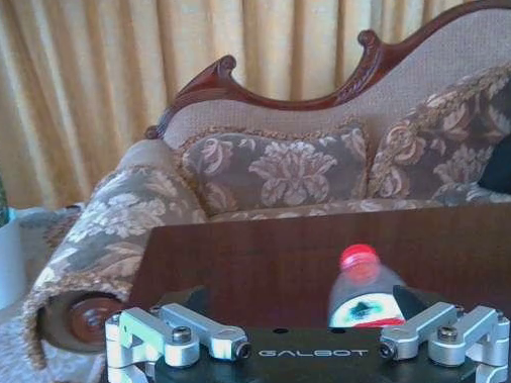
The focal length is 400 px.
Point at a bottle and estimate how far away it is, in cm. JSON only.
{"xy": [363, 301], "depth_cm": 27.7}
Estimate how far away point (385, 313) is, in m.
0.268
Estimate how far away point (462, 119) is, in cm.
143.3
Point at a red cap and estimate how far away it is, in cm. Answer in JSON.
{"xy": [358, 254], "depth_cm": 34.7}
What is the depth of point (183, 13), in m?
1.913
